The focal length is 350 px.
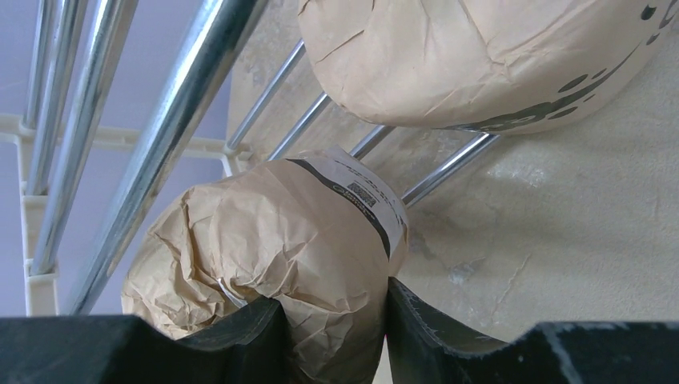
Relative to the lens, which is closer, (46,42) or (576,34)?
(576,34)

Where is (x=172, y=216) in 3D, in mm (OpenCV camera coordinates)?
(-59, 7, 118)

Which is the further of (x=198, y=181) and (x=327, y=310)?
(x=198, y=181)

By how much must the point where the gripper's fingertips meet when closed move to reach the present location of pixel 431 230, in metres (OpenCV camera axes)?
(0.062, -0.012, 0.094)

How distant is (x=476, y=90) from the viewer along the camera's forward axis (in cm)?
8.7

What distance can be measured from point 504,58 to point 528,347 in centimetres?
6.6

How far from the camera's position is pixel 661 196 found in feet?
0.524

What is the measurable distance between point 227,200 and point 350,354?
0.198 feet

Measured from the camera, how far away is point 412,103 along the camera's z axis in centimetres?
9.8

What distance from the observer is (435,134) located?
9.43 inches

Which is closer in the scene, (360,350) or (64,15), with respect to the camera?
(360,350)

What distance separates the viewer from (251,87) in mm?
396

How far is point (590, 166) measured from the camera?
0.178 meters

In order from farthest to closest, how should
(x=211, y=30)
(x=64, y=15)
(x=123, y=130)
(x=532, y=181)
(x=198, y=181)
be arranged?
(x=198, y=181), (x=123, y=130), (x=532, y=181), (x=64, y=15), (x=211, y=30)

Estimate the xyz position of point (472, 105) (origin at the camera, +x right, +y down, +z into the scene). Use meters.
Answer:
(0.033, -0.024, 0.091)

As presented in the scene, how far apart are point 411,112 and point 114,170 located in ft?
1.298

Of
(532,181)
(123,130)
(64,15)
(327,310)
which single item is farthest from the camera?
(123,130)

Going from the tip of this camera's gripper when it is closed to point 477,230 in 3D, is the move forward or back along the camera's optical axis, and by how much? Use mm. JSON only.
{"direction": "forward", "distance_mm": 73}

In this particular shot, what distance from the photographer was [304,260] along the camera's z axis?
0.100 meters

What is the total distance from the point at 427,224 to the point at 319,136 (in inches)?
5.27

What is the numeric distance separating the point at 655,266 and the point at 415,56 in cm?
16.0

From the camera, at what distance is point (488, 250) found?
21.4cm

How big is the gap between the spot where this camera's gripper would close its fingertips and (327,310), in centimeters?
4.9

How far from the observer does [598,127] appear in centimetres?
17.6

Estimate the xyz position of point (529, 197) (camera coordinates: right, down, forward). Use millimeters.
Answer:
(106, 0, 198)

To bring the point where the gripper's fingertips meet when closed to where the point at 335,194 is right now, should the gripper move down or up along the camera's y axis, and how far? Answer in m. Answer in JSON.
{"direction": "up", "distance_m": 0.037}

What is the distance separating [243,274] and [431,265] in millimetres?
167
